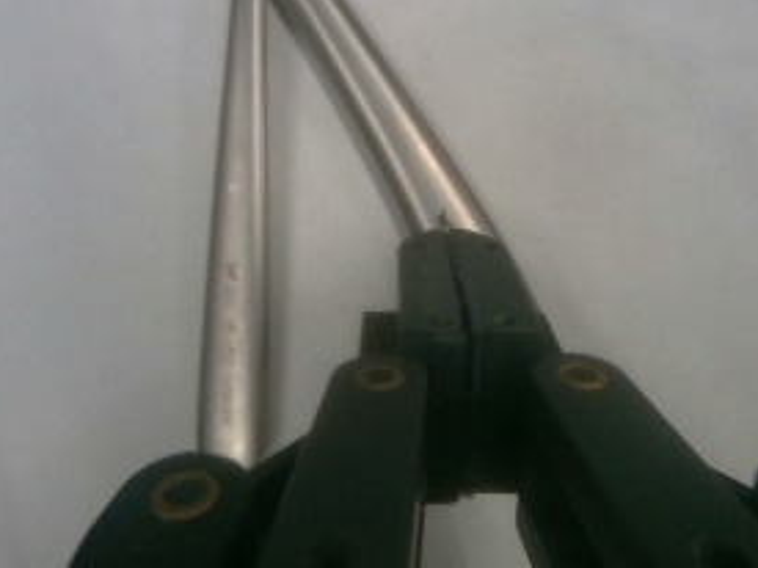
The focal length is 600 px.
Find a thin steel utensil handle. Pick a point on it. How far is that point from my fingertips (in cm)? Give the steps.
Where the fingertips would meet: at (440, 272), depth ≈ 11.2 cm
Thin steel utensil handle: at (232, 340), depth ≈ 10.9 cm
Forward = object depth - fingertip depth = 10.9 - 11.2 = -0.3 cm
Right of the fingertips ≈ -3.8 cm
Down from the fingertips ≈ 1.2 cm
Straight-line distance = √(forward² + right² + down²) = √((-0.3)² + (-3.8)² + 1.2²) = 4.0 cm
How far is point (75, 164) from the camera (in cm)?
12.2
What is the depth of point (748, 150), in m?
0.126
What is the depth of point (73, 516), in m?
0.110
